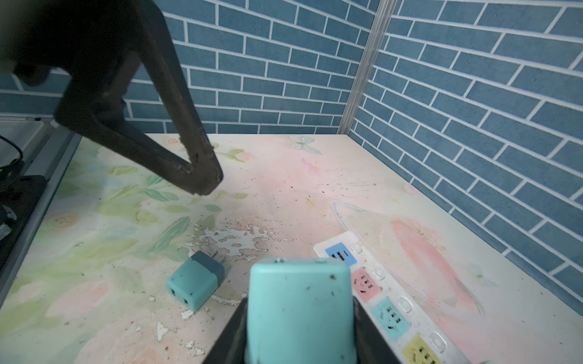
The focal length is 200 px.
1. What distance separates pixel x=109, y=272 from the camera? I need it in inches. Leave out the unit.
9.1
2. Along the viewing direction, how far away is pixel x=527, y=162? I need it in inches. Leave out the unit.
15.6
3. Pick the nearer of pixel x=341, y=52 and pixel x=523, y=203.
pixel x=523, y=203
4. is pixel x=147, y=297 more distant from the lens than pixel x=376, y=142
No
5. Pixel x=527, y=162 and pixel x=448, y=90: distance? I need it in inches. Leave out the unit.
8.4
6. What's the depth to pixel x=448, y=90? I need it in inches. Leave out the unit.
19.5
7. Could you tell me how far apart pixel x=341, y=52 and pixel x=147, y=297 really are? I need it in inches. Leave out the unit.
27.5
